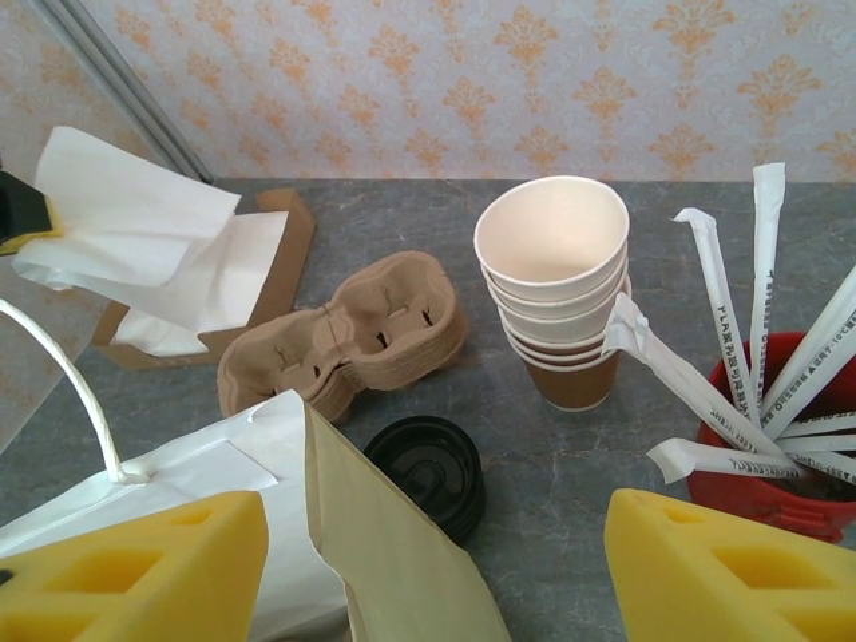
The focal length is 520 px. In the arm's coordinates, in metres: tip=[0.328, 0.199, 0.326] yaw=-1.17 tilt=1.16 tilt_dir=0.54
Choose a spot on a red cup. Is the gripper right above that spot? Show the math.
Red cup: at (751, 498)
Where the gripper would land: below the image
Gap right in the image ≈ 0.106 m
Gap up in the image ≈ 0.066 m
Image right, in the arm's axes = (cos(yaw), sin(yaw)) = (cos(-1.17), sin(-1.17)) = (0.390, -0.921)
Image up, in the arm's axes = (-sin(yaw), cos(yaw)) = (0.921, 0.390)
Move = gap right × image right + gap up × image up = 0.106 × (0.390, -0.921) + 0.066 × (0.921, 0.390) = (0.102, -0.072) m
Goal = tip + move = (0.328, 0.199) + (0.102, -0.072) = (0.430, 0.127) m
Distance to move = √(0.102² + (-0.072)²) = 0.125 m
Lined up (within 0.02 m)? 0.125 ≥ 0.02, so no
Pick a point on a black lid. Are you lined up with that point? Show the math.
Black lid: at (425, 455)
Where the gripper would land: below the image
Gap right in the image ≈ -0.088 m
Gap up in the image ≈ 0.137 m
Image right, in the arm's axes = (cos(yaw), sin(yaw)) = (cos(-1.17), sin(-1.17)) = (0.390, -0.921)
Image up, in the arm's axes = (-sin(yaw), cos(yaw)) = (0.921, 0.390)
Move = gap right × image right + gap up × image up = -0.088 × (0.390, -0.921) + 0.137 × (0.921, 0.390) = (0.092, 0.134) m
Goal = tip + move = (0.328, 0.199) + (0.092, 0.134) = (0.420, 0.333) m
Distance to move = √(0.092² + 0.134²) = 0.163 m
Lined up (within 0.02 m)? 0.163 ≥ 0.02, so no
